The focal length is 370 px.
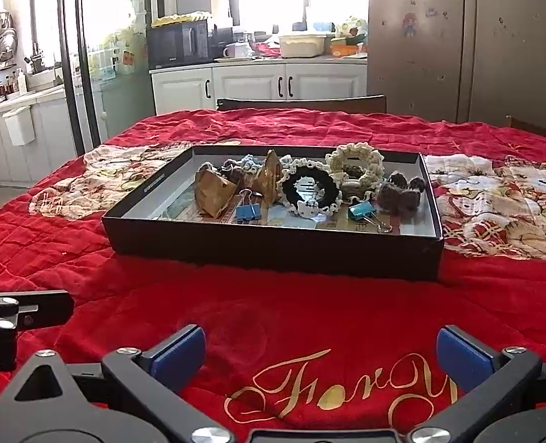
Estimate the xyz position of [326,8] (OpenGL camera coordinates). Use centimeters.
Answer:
(29.2, 134.1, -207.3)

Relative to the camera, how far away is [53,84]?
2825mm

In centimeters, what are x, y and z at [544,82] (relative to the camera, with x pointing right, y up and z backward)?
(109.7, 60.0, -117.9)

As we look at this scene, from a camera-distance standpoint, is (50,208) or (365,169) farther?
(50,208)

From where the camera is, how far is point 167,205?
437mm

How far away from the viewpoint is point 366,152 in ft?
1.348

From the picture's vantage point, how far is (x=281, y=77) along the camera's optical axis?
1939 millimetres

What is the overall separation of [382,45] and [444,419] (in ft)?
5.163

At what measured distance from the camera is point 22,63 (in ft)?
9.825

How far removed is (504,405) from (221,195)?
36.9cm

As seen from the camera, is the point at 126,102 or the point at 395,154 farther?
the point at 126,102

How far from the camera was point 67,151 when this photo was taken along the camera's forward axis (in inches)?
96.02

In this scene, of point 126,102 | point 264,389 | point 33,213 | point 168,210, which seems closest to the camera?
point 264,389

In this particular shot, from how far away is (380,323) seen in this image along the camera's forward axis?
251 millimetres

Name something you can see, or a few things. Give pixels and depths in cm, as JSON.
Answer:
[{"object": "black microwave", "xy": [179, 43], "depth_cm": 204.7}, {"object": "red quilted cloth", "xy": [325, 322], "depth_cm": 25.9}, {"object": "tall steel fridge", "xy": [470, 21], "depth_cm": 119.1}]

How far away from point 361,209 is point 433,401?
222mm

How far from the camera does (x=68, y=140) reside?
2.393 meters

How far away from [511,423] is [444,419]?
0.042 ft
